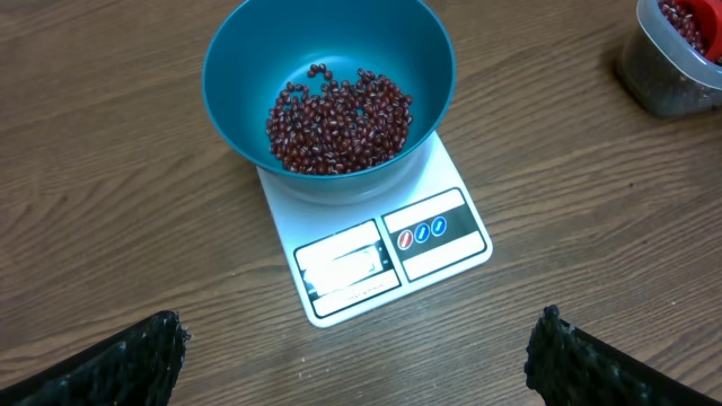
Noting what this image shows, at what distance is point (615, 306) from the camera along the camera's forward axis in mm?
280

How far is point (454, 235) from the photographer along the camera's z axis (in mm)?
286

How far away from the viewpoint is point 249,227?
1.017 feet

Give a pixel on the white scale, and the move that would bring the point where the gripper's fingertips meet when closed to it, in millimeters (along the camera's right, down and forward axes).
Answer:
[384, 254], offset (18, 5, 186)

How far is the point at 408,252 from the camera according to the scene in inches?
11.10

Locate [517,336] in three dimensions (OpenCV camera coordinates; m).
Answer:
(0.117, 0.100, 0.275)

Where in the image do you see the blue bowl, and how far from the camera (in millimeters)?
(238, 78), 273 millimeters

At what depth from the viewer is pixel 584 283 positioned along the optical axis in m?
0.287

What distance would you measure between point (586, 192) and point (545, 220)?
1.84 inches

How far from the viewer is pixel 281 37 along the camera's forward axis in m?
0.291

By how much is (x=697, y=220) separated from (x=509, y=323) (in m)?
0.186

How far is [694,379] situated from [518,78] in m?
0.281

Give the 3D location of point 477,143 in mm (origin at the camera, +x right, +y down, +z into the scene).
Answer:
(105, -54, 333)

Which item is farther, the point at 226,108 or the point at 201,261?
the point at 201,261

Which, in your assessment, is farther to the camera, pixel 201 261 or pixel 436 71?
pixel 201 261

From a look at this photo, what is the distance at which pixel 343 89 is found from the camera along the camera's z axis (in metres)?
0.304

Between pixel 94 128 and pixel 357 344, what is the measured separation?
12.60 inches

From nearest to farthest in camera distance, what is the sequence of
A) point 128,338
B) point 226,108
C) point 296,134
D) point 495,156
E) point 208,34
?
point 128,338 < point 226,108 < point 296,134 < point 495,156 < point 208,34

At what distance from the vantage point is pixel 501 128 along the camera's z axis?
338 mm
